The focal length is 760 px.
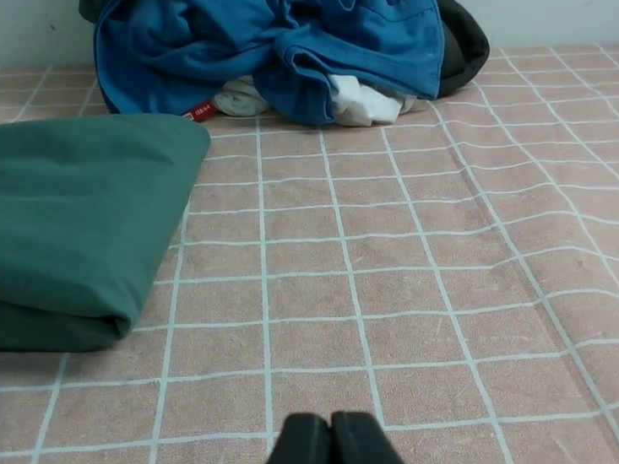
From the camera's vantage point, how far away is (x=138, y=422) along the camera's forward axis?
32.8cm

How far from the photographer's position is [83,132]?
0.489 metres

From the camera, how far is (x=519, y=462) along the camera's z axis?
30.4 cm

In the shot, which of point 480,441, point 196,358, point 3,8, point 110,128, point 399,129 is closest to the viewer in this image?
point 480,441

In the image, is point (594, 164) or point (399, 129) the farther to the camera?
point (399, 129)

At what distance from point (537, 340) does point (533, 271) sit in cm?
6.2

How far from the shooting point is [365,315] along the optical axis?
39.0 cm

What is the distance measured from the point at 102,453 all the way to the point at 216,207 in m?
0.212

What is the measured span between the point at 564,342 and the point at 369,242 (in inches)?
5.15

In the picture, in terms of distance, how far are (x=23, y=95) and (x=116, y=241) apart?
14.10 inches

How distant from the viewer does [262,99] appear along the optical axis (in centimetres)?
62.8

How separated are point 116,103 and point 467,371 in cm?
36.8

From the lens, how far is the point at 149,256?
39.8 centimetres

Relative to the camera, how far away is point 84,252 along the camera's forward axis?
364mm

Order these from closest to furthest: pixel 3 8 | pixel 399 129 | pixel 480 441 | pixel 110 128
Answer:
1. pixel 480 441
2. pixel 110 128
3. pixel 399 129
4. pixel 3 8

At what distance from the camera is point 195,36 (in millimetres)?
582

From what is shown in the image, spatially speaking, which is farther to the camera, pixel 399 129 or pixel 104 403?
pixel 399 129

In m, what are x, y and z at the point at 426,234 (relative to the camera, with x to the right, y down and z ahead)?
(0.070, 0.002, 0.458)

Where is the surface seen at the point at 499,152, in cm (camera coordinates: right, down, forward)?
(13.7, -5.7, 55.6)

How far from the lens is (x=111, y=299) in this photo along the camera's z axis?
0.347 metres

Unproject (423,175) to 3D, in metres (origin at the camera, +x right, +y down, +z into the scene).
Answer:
(0.078, -0.038, 0.526)

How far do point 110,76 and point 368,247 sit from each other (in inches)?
10.89
